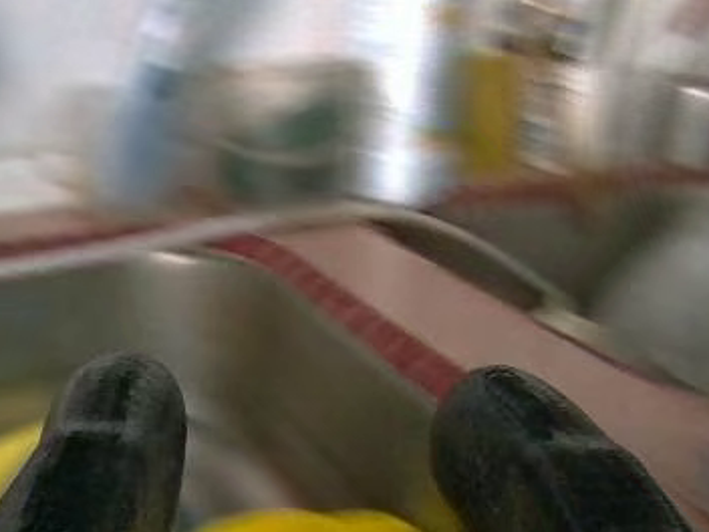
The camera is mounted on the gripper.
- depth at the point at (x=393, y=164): 0.564 meters
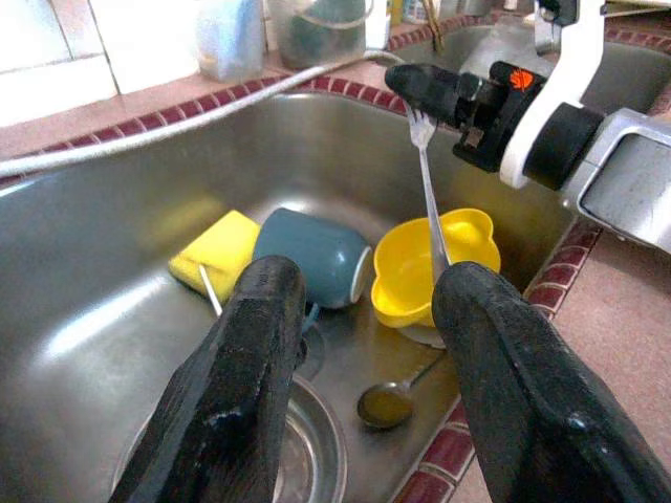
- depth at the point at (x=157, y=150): 0.352 meters
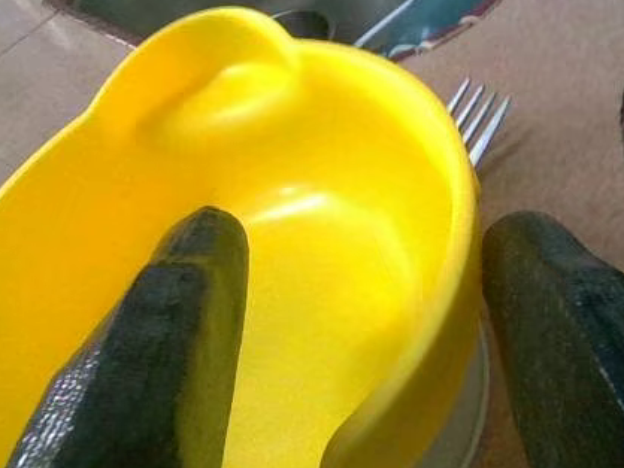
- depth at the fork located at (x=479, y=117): 0.192 meters
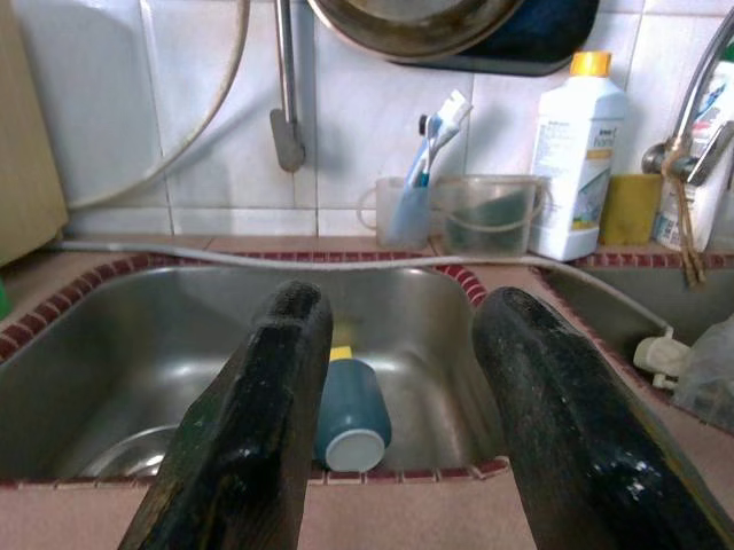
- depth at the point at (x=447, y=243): 0.531 meters
